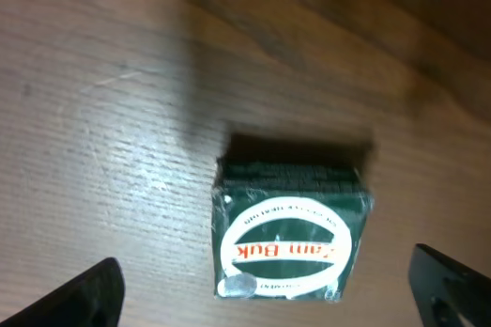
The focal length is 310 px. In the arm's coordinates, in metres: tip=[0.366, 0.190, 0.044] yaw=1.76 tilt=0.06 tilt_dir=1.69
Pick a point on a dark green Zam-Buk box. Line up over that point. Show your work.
Dark green Zam-Buk box: at (293, 201)
Where the gripper would land: (253, 228)
Error right in the image: about 0.014 m
Error up in the image: about 0.011 m
Image right, in the arm's axes = (cos(yaw), sin(yaw)) = (cos(1.76), sin(1.76)) = (-0.188, 0.982)
Image up, in the arm's axes = (-sin(yaw), cos(yaw)) = (-0.982, -0.188)
Move = error right * image right + error up * image up = 0.014 * (-0.188, 0.982) + 0.011 * (-0.982, -0.188) = (-0.013, 0.012) m
New position = tip + move = (0.366, 0.190) + (-0.013, 0.012) = (0.353, 0.202) m
Distance to move = sqrt((-0.013)^2 + 0.012^2) = 0.018 m
Lined up before moving (within 0.02 m)? 0.018 < 0.02, so yes
